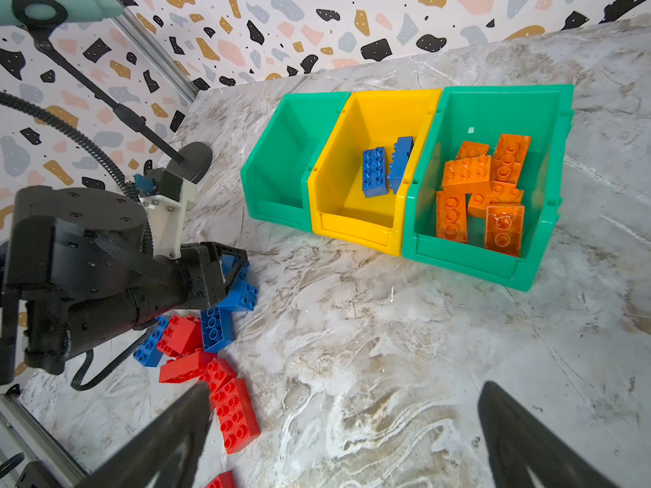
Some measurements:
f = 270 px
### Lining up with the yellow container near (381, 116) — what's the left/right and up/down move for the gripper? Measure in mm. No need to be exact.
right by 47 millimeters and up by 66 millimeters

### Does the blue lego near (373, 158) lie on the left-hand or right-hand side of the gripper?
right

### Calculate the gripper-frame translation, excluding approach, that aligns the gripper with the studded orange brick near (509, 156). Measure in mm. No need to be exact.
right by 183 millimeters and up by 31 millimeters

